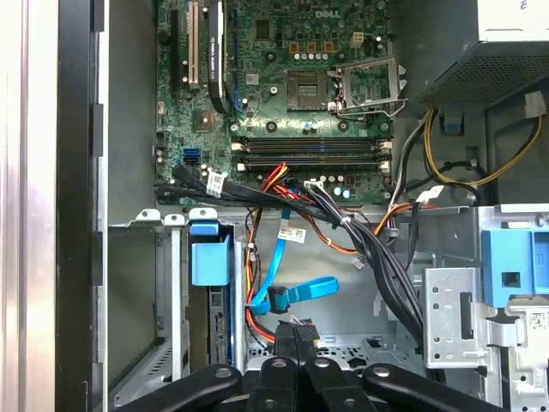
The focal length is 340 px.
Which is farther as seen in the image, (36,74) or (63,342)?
(36,74)

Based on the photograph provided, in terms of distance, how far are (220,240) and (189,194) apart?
0.287 feet

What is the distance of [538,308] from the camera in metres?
0.204

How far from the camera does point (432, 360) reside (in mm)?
205

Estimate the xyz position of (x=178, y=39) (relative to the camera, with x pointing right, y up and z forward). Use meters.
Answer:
(-0.098, 0.178, 0.352)

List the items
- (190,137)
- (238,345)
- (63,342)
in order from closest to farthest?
(63,342) → (238,345) → (190,137)

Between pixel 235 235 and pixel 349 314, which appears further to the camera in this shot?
pixel 349 314

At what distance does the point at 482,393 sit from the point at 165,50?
0.401 metres

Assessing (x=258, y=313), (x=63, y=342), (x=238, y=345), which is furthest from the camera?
(x=258, y=313)

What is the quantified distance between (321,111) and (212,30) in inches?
5.22

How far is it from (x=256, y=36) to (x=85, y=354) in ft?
1.074

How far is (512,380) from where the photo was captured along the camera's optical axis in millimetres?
203

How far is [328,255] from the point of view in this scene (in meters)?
0.367

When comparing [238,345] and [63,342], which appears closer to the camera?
[63,342]

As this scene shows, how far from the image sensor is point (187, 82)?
0.350 metres

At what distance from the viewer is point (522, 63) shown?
0.805 feet

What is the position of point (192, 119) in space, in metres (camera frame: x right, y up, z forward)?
(-0.083, 0.094, 0.355)

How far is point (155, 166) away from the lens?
1.152ft

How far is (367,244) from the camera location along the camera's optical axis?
0.284 meters

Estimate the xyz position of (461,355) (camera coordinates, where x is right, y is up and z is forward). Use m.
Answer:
(0.115, -0.089, 0.205)

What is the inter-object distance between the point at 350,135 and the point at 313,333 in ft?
0.825

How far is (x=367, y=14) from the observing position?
361 millimetres

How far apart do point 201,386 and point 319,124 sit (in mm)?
301
